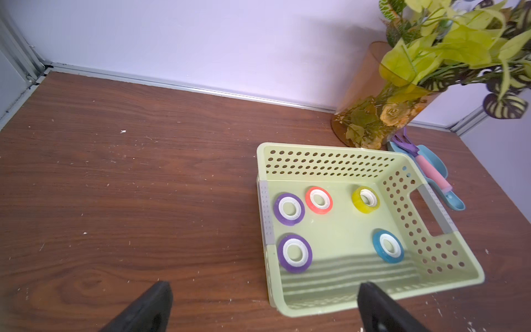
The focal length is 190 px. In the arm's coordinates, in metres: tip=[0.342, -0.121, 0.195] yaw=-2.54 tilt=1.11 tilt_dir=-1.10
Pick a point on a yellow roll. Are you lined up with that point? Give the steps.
Yellow roll: pixel (366, 208)
Spot straight below the gripper: (231, 305)
Gap right in the picture ≈ 0.237 m
Gap up in the picture ≈ 0.145 m
Picture right, in the arm's axes = (cos(yaw), sin(yaw)) = (cos(-2.54), sin(-2.54)) = (-0.824, -0.566)
Picture up, in the arm's axes = (-sin(yaw), cos(yaw)) = (0.566, -0.824)
Move = gap right × picture right + gap up × picture up = 0.237 × (-0.824, -0.566) + 0.145 × (0.566, -0.824) = (-0.113, -0.254) m
New position = tip + move = (0.342, -0.121) + (-0.113, -0.254) = (0.229, -0.375) m
Length of the move = √((-0.113)² + (-0.254)²) = 0.278 m
Lined up (within 0.02 m)? 0.278 ≥ 0.02, so no
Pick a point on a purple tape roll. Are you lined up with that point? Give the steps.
Purple tape roll: pixel (296, 266)
Spot straight below the gripper: (231, 305)
Gap right in the picture ≈ 0.089 m
Gap up in the picture ≈ 0.045 m
Picture right, in the arm's axes = (cos(yaw), sin(yaw)) = (cos(-2.54), sin(-2.54)) = (-0.824, -0.566)
Picture up, in the arm's axes = (-sin(yaw), cos(yaw)) = (0.566, -0.824)
Move = gap right × picture right + gap up × picture up = 0.089 × (-0.824, -0.566) + 0.045 × (0.566, -0.824) = (-0.048, -0.087) m
New position = tip + move = (0.342, -0.121) + (-0.048, -0.087) = (0.294, -0.208) m
Length of the move = √((-0.048)² + (-0.087)²) = 0.099 m
Lined up (within 0.02 m)? 0.099 ≥ 0.02, so no
